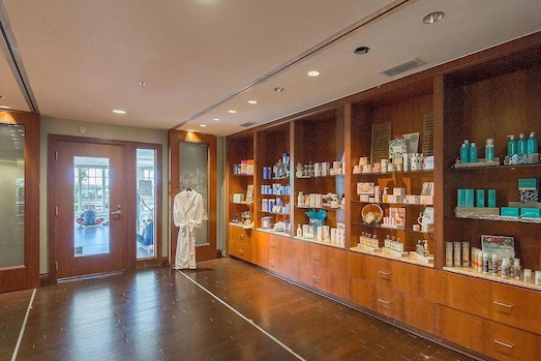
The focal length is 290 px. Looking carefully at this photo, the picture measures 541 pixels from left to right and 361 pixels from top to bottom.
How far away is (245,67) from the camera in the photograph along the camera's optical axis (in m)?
2.81

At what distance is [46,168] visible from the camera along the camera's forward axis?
4.69m

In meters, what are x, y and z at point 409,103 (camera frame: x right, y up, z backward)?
(1.68, 0.92, -3.48)

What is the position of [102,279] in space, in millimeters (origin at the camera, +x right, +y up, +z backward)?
(-2777, -1655, -4767)

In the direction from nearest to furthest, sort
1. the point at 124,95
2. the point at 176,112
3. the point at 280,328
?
the point at 280,328
the point at 124,95
the point at 176,112

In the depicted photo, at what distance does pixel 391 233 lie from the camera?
3560mm

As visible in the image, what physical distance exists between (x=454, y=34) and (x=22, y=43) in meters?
3.35

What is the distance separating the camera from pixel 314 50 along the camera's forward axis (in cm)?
242

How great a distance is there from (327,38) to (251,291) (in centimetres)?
342

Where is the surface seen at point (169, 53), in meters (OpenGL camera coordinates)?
(-0.86, 1.08, -2.49)

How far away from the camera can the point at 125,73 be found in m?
2.94

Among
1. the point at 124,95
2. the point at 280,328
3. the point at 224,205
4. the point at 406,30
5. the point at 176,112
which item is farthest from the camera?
the point at 224,205

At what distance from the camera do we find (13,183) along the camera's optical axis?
4.42 m

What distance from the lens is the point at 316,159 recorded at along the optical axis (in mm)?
4742

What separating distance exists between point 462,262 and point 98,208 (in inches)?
215

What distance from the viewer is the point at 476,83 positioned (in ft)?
9.52

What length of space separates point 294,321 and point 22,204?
4.42 metres

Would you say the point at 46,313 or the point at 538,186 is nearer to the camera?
the point at 538,186

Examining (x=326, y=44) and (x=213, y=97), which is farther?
(x=213, y=97)

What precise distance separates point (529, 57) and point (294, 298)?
11.6ft

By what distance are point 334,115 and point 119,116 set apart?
133 inches

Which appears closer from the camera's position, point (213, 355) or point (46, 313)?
point (213, 355)

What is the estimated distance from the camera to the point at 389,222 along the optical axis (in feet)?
11.3
